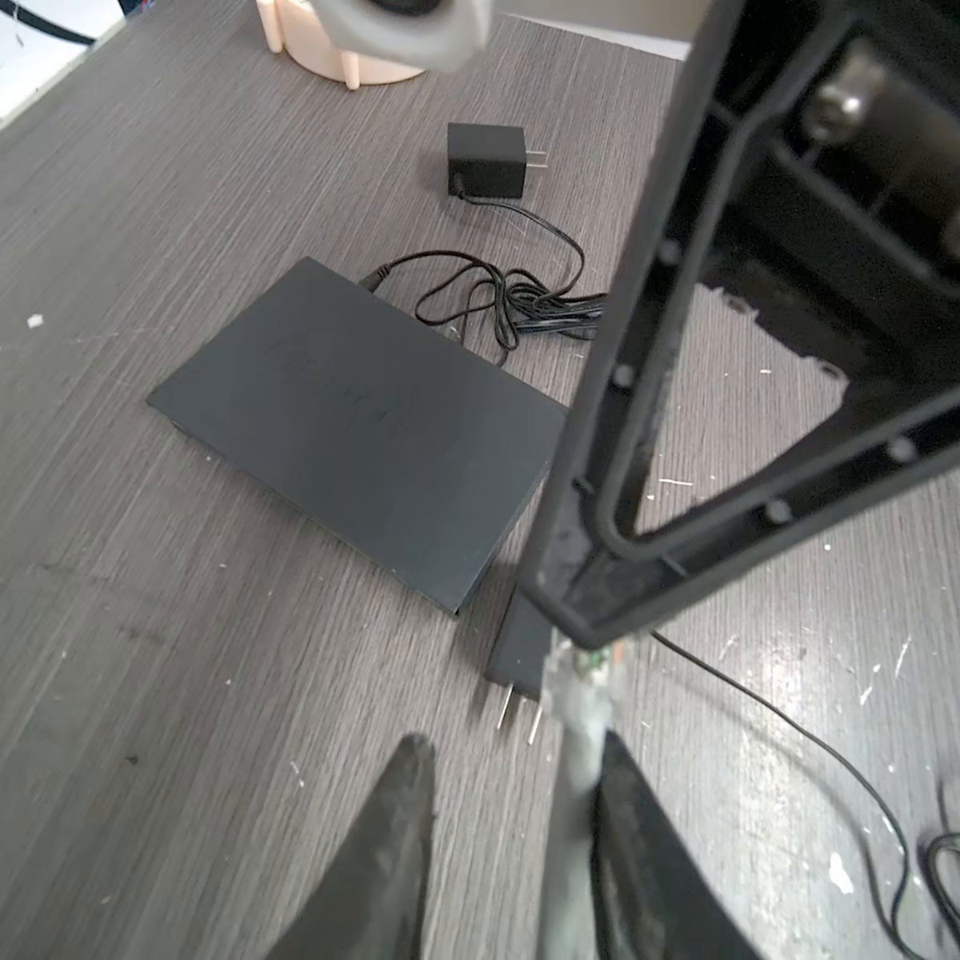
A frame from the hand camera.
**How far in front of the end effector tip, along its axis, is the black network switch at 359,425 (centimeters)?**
15.7 centimeters in the pointing direction.

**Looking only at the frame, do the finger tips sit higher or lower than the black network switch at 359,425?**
In the frame, the finger tips appear lower than the black network switch at 359,425.

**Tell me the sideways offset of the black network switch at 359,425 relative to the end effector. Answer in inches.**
I'd say 2.4 inches to the left.

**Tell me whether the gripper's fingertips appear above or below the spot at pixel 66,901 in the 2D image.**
The gripper's fingertips appear above the spot at pixel 66,901 in the 2D image.

